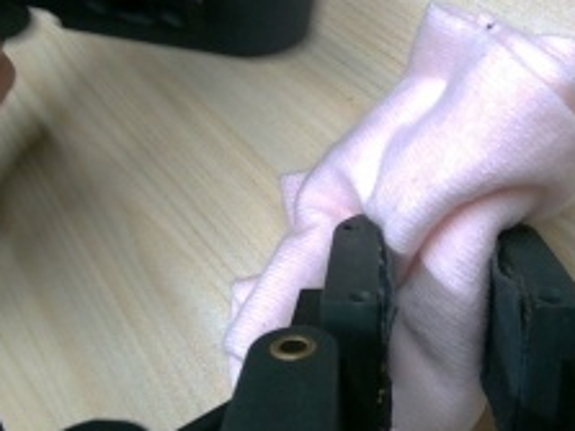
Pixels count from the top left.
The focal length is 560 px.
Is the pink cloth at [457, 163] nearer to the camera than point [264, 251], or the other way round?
the pink cloth at [457, 163]
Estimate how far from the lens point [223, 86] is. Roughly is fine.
173 mm
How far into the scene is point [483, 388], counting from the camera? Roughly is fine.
78 mm
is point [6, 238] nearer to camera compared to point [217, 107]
no
